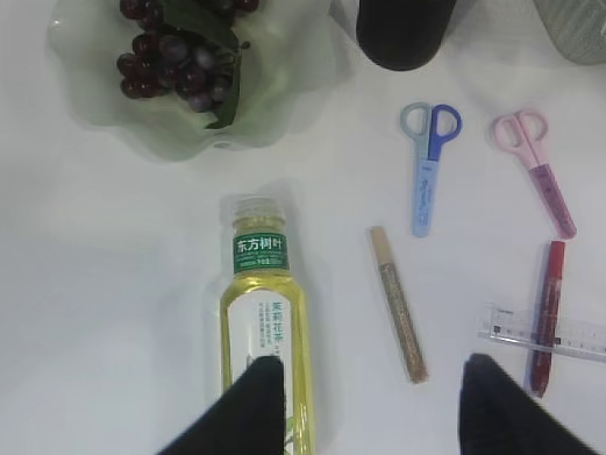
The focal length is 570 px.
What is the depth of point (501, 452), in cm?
9.0
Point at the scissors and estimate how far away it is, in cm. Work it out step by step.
Position in the image: (428, 141)
Edge pixels: (430, 106), (430, 222)
Size in pixels = 222 - 106 = 116 px
True size ≈ 10.7 cm
Distance = focal length * true size / size in pixels = 570 * 10.7 / 116 = 52.6 cm
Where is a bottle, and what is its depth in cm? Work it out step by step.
Position in the image: (263, 303)
Edge pixels: (221, 342), (307, 336)
Size in pixels = sqrt((307 - 221)^2 + (342 - 336)^2) = 86 px
True size ≈ 6.0 cm
Distance = focal length * true size / size in pixels = 570 * 6.0 / 86 = 39.8 cm
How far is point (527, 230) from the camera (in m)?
0.492
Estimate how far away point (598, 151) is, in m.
0.514
